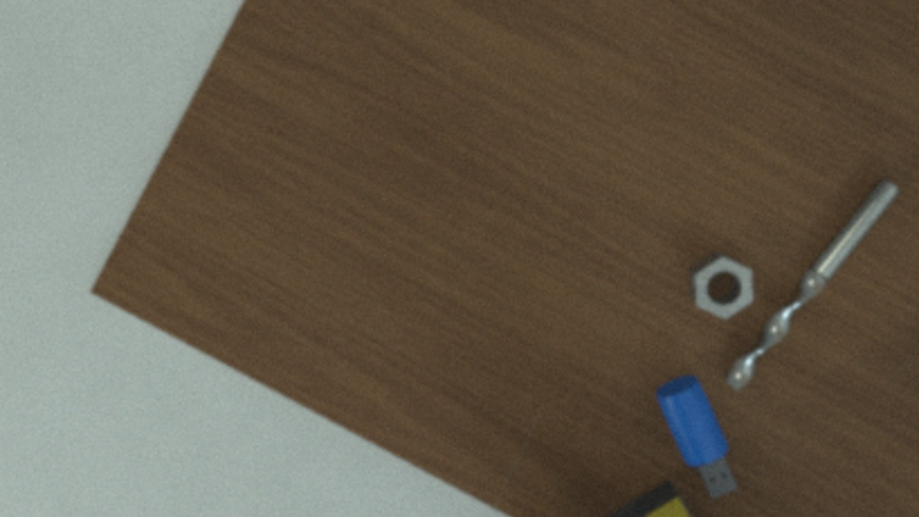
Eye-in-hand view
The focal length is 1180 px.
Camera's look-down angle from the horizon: 78°
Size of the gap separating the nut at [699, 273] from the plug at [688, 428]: 0.020 meters
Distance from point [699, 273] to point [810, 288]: 0.033 meters
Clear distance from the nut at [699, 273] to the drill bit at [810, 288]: 0.009 meters
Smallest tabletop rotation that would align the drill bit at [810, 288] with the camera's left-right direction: 54°
